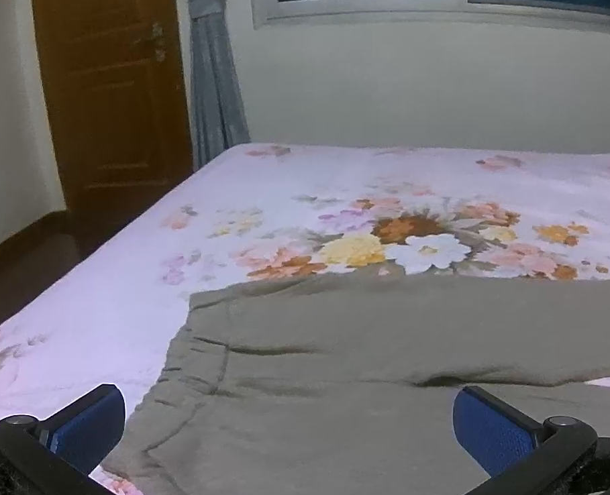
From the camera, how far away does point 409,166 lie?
3.995ft

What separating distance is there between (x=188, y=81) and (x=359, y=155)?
1.164 metres

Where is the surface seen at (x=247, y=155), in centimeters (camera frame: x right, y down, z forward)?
(-15.8, -25.3, 136.7)

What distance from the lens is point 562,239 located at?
773mm

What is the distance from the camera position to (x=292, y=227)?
898mm

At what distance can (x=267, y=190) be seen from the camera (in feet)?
3.583

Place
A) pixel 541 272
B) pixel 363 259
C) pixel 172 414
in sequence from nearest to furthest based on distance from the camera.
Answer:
pixel 172 414
pixel 541 272
pixel 363 259

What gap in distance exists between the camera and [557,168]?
3.712ft

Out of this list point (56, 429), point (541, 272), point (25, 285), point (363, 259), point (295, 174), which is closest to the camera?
point (56, 429)

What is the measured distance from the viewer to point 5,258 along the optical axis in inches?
84.82

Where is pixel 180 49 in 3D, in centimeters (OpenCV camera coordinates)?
(-55.3, -89.1, 208.6)

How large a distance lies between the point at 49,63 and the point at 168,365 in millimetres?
2339

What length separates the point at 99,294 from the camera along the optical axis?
0.702m

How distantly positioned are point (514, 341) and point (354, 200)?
0.552m

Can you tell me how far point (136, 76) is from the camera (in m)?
2.175

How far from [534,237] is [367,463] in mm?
550

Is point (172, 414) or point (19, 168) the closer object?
point (172, 414)

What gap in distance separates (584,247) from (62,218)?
8.352 feet

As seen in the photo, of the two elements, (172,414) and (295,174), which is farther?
(295,174)

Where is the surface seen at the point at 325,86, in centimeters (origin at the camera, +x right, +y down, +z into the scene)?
(9.0, -68.3, 205.3)

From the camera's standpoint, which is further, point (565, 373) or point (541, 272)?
point (541, 272)

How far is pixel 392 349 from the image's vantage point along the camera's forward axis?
52.8cm

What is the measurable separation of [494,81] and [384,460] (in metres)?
1.868
